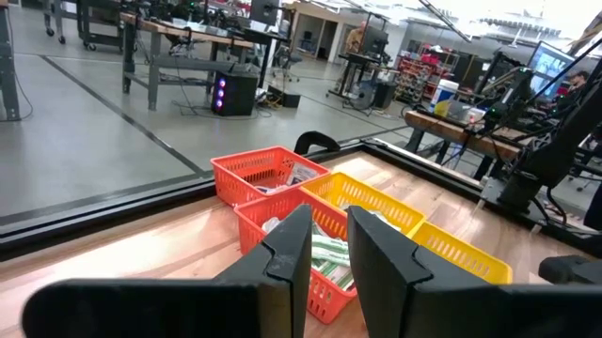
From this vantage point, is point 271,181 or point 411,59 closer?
point 271,181

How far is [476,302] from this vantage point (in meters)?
0.040

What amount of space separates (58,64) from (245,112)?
2224mm

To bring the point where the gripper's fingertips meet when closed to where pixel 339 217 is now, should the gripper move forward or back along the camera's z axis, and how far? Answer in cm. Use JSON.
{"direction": "forward", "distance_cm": 26.7}

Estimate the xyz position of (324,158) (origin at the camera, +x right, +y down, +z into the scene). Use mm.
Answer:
(45, -30, 672)

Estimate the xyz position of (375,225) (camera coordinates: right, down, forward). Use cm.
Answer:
(2.1, 1.5, 8.7)

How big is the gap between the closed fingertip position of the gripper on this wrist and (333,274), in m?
0.220

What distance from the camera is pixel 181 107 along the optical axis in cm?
305.3

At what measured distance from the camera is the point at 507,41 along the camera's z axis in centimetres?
348.6

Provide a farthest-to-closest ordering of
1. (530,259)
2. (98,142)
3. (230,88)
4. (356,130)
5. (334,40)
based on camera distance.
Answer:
(334,40), (356,130), (230,88), (98,142), (530,259)

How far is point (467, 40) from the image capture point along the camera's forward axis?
3628mm

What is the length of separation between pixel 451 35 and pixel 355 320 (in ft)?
13.890

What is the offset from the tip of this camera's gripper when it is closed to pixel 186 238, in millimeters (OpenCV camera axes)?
(-144, 58, 238)

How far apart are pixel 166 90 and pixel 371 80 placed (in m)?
2.474

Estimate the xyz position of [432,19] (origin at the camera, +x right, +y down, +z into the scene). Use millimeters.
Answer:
(1597, -1895, 3749)

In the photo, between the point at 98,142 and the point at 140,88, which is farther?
the point at 140,88

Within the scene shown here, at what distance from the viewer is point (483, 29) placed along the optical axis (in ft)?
11.702

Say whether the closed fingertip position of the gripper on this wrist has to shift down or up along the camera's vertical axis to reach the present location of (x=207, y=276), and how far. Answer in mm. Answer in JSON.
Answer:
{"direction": "down", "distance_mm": 86}

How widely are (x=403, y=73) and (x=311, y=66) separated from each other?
1.291 meters

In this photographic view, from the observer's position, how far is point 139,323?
0.035 meters

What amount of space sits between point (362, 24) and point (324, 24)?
583 mm

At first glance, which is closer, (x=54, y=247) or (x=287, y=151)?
(x=54, y=247)

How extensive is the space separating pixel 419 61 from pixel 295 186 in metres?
3.881

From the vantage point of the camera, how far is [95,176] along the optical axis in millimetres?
1693

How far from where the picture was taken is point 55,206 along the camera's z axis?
1420mm

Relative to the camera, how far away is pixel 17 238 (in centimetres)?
27.7

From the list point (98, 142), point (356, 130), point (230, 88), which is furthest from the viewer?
point (356, 130)
